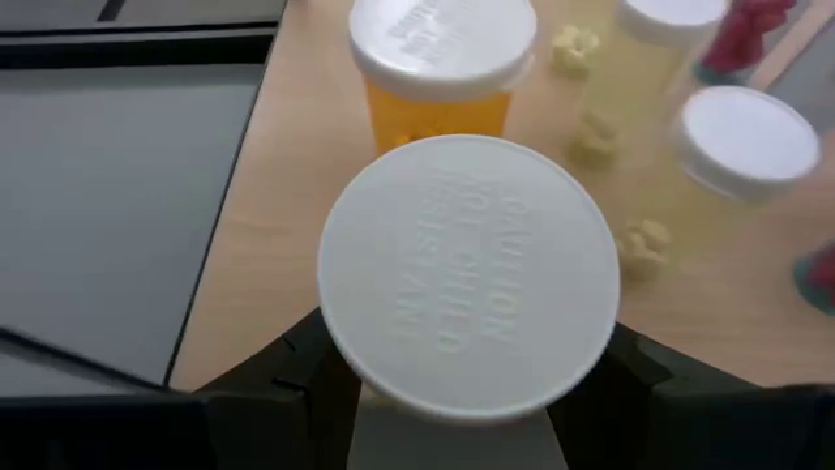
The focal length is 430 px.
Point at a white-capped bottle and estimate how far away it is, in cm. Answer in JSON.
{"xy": [471, 277], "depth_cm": 6.2}
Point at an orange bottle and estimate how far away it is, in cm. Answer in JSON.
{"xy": [441, 72], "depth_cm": 9.7}
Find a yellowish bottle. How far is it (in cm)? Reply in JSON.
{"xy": [652, 59], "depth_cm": 11.5}
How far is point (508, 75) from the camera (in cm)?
10.0
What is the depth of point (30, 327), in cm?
18.5
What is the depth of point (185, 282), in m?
0.20
